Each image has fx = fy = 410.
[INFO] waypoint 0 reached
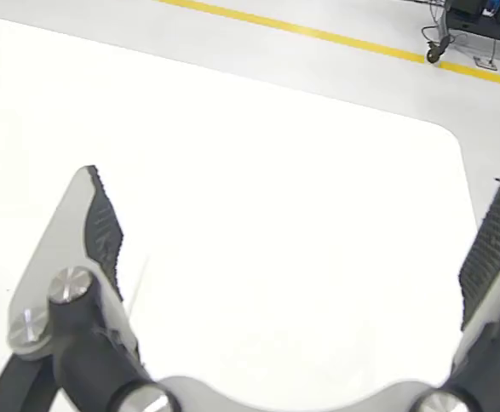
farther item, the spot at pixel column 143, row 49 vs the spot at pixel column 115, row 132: The spot at pixel column 143, row 49
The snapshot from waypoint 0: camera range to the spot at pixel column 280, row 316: 33.1cm
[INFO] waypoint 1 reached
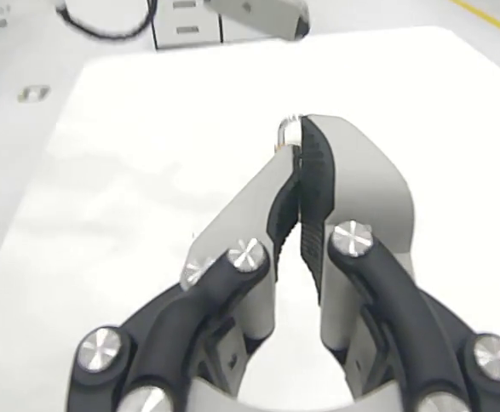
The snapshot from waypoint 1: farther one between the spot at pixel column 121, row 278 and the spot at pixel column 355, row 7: The spot at pixel column 355, row 7
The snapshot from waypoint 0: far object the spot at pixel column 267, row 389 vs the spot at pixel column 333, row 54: The spot at pixel column 333, row 54
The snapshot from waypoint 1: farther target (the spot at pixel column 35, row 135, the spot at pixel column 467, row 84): The spot at pixel column 35, row 135
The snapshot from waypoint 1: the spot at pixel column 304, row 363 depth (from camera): 26.7cm
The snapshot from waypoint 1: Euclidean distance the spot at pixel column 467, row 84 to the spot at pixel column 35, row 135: 166.2cm
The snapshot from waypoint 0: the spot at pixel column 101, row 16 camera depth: 196.8cm
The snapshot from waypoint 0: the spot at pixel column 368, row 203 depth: 41.6cm
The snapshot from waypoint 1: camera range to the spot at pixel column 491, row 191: 35.9cm
